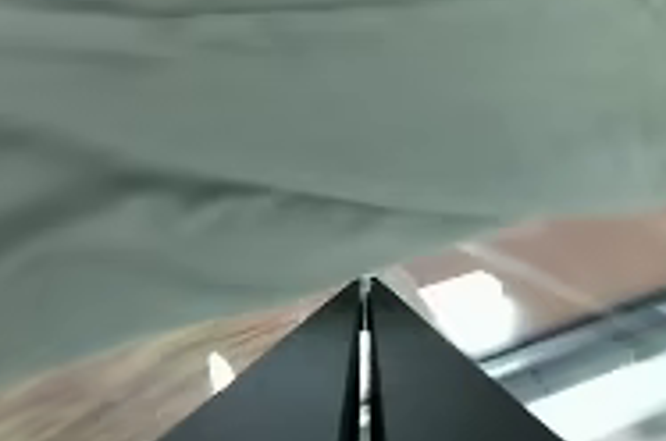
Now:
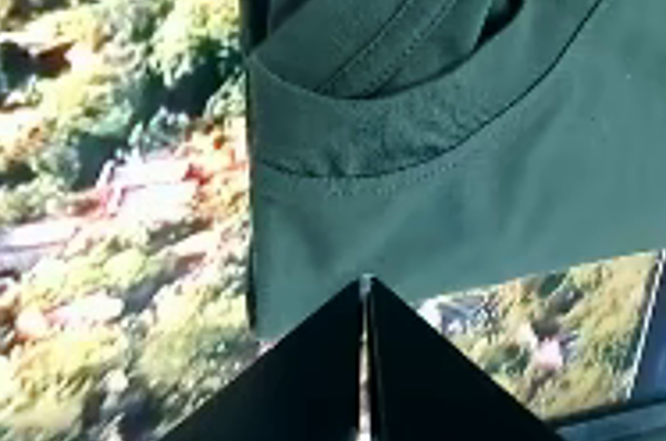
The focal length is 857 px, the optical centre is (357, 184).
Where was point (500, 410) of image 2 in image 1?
on the gripper
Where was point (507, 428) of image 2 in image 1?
on the gripper
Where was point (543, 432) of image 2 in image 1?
on the gripper
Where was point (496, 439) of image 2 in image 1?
on the gripper
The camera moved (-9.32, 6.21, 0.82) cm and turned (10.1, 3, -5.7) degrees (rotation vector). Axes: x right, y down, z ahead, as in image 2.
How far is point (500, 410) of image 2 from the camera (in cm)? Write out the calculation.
In image 1: it moves with the camera, so can't triangulate
Depth ≈ 11.5 cm
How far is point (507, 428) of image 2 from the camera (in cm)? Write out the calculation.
In image 1: it moves with the camera, so can't triangulate
Depth ≈ 11.0 cm
